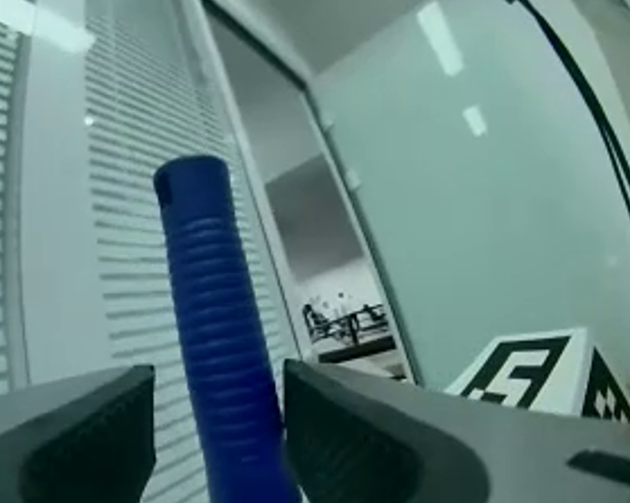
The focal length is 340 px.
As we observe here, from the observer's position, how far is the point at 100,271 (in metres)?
0.36

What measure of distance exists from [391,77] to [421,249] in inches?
35.18

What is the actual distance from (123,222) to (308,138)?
1843 millimetres

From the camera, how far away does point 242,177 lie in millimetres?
754

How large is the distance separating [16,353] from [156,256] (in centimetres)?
23.6

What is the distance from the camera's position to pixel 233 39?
134.1cm

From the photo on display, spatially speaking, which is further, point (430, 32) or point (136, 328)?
point (430, 32)

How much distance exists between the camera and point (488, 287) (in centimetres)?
162.3

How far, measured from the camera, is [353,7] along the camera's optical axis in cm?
218.3

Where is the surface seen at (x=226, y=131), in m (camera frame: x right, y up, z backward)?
(-0.203, 0.287, -0.763)

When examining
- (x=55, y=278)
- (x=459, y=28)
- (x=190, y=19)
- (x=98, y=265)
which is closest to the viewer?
(x=55, y=278)

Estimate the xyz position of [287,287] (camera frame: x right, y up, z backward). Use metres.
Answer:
(-0.058, -0.080, -0.759)

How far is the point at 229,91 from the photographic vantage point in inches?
33.57

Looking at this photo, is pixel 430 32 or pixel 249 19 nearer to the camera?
pixel 249 19

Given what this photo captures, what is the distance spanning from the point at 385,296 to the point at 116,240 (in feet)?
4.97

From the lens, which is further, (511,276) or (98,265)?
(511,276)

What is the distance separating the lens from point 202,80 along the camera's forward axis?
0.76m

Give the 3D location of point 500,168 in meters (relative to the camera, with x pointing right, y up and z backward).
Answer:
(0.889, 0.365, -1.580)

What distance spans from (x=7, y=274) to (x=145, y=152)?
31.2cm

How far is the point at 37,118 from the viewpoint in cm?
31.4

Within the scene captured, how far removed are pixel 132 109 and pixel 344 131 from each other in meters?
1.44

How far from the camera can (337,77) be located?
5.873ft

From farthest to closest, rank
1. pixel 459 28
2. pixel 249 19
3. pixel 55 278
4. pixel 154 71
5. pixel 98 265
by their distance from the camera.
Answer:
pixel 459 28, pixel 249 19, pixel 154 71, pixel 98 265, pixel 55 278
